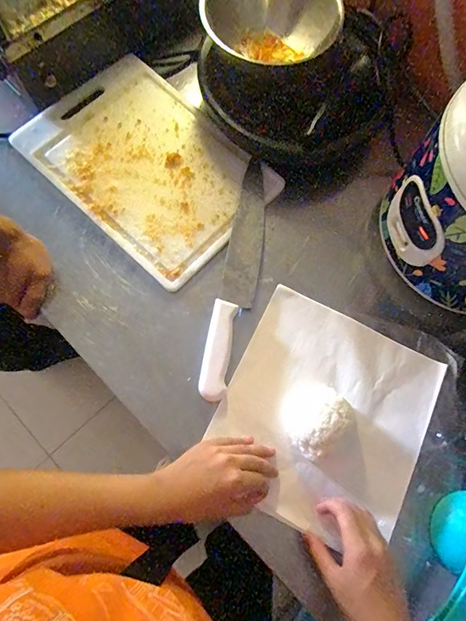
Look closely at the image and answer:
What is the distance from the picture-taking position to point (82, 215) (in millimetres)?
581

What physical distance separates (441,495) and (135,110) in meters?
0.68

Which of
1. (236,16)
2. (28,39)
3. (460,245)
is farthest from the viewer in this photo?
(236,16)

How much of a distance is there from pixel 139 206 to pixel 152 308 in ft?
0.49

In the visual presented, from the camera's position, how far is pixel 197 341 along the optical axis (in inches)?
21.09

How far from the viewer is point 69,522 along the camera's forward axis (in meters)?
0.37

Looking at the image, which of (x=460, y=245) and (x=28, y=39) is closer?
(x=460, y=245)

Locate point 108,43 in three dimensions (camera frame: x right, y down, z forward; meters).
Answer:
(-0.187, -0.401, 0.602)

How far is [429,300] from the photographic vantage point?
21.52 inches

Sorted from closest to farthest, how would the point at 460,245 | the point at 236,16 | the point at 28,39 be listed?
the point at 460,245
the point at 28,39
the point at 236,16

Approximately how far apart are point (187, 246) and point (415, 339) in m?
0.34

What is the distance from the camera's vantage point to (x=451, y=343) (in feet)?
1.73

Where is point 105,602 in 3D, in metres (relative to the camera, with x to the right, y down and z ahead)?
(-0.081, 0.187, 0.257)

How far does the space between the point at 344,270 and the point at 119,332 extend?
0.33 metres

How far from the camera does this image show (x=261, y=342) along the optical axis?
1.755 ft

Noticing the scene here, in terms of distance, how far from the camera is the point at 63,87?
0.60m

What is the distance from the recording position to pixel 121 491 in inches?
15.58

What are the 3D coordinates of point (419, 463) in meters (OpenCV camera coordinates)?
(0.237, 0.195, 0.508)

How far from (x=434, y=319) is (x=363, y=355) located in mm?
109

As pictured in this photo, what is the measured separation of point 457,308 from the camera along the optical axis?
52.8 centimetres

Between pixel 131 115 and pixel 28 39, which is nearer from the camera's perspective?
pixel 28 39

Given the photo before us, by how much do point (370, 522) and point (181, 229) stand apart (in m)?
0.43
